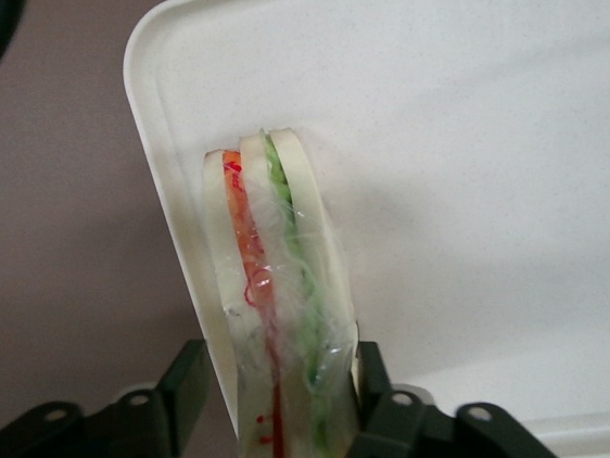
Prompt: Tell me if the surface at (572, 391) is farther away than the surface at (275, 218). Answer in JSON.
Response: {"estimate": true}

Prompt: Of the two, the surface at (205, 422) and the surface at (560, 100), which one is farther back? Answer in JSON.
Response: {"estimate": "surface at (205, 422)"}

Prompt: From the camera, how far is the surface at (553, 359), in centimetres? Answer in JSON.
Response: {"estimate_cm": 21.4}

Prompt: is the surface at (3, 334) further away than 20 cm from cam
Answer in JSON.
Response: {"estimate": true}

